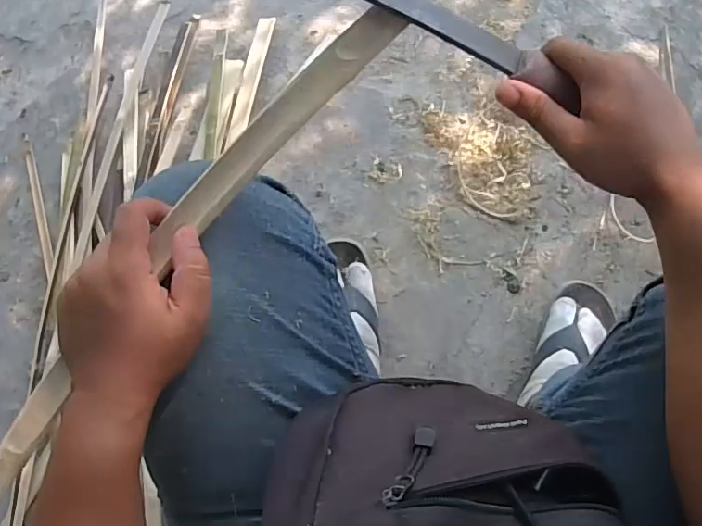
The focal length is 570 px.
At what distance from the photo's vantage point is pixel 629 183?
311 millimetres

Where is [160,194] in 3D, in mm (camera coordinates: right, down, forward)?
(-135, -51, 391)

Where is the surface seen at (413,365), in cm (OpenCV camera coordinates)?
(8.2, 13.4, 73.9)

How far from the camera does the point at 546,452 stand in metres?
0.303

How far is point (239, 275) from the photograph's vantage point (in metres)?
0.364

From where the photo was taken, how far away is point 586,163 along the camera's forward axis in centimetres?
32.2

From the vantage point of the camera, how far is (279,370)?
1.224ft

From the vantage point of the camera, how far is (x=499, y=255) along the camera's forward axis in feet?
2.485

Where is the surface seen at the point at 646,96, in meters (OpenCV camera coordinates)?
(0.176, -0.106, 0.303)

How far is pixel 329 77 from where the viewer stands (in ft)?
1.134

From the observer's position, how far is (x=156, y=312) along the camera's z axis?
315mm

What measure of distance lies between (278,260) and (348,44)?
0.495 feet

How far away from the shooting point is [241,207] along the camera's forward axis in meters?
0.376
